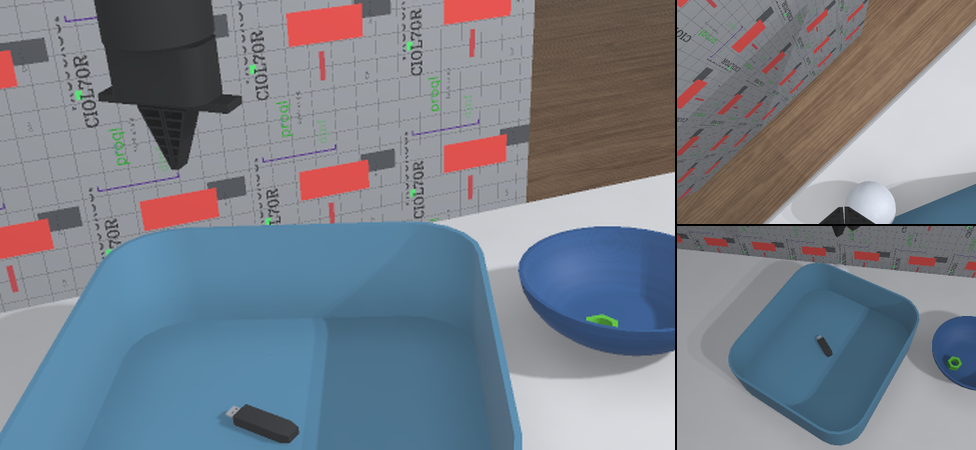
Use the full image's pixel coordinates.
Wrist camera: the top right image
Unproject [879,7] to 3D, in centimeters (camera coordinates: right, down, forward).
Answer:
(27.7, -53.9, 116.1)

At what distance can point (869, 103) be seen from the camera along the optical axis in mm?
1120

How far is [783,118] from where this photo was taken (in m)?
1.137

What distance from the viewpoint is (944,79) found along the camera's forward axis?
204 mm

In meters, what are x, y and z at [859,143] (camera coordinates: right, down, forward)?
(0.032, 0.030, 0.203)

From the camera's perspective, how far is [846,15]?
0.806m

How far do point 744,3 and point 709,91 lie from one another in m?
0.230

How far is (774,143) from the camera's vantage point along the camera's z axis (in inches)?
44.41

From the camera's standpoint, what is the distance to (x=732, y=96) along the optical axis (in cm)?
63.8

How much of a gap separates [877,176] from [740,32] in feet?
1.327

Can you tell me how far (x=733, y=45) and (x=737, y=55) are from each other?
1.35 inches

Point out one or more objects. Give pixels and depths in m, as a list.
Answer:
- ball (873, 203): 0.158 m

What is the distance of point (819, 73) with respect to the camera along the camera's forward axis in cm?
114.2

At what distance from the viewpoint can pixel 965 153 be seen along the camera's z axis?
0.644ft
